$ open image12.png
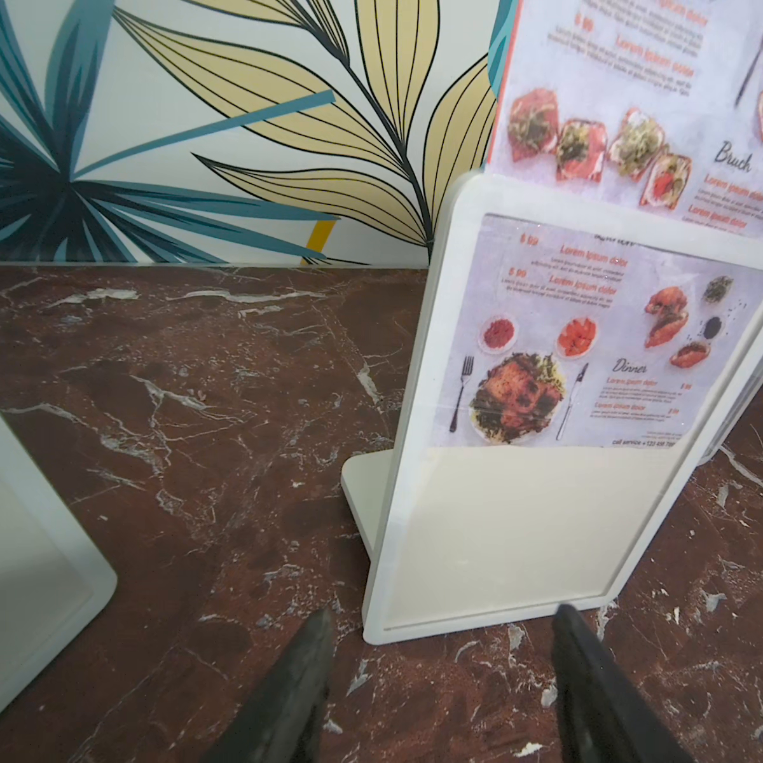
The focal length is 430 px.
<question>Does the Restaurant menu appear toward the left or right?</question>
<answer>right</answer>
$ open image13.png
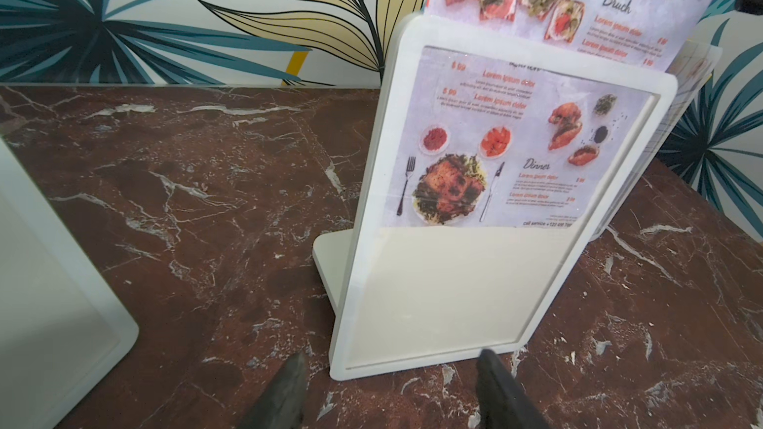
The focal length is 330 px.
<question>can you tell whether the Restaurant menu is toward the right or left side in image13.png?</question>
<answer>right</answer>
